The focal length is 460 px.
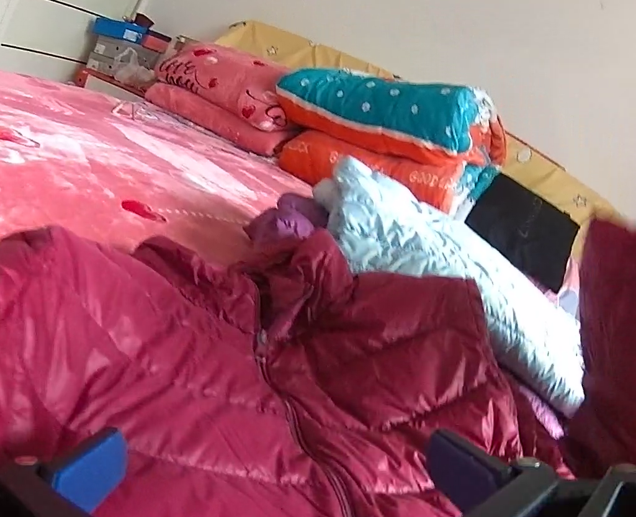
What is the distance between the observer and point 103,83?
6.287 feet

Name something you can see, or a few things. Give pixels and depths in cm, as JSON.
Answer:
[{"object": "pale blue garment", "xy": [437, 261], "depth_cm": 43.4}, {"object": "pink bedspread", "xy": [64, 151], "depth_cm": 56.0}]

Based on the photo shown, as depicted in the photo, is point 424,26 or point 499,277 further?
point 424,26

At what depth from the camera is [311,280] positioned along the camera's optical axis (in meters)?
0.372

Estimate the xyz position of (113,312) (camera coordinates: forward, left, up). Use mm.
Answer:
(213, 101, -25)

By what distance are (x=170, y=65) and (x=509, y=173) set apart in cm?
131.6

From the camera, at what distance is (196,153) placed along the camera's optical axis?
100.7cm

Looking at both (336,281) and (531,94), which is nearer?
(336,281)

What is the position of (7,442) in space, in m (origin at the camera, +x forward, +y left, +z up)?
(0.119, 0.102, -0.057)

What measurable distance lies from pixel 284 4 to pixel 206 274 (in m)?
2.038

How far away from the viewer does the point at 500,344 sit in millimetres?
420

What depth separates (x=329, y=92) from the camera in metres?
1.334

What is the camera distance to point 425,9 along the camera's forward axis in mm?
1761

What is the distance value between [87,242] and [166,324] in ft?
0.219

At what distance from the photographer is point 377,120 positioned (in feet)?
4.083

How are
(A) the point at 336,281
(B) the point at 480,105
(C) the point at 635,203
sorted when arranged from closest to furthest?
1. (A) the point at 336,281
2. (B) the point at 480,105
3. (C) the point at 635,203

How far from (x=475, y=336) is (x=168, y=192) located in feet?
1.454

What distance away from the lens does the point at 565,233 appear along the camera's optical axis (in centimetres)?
136.3
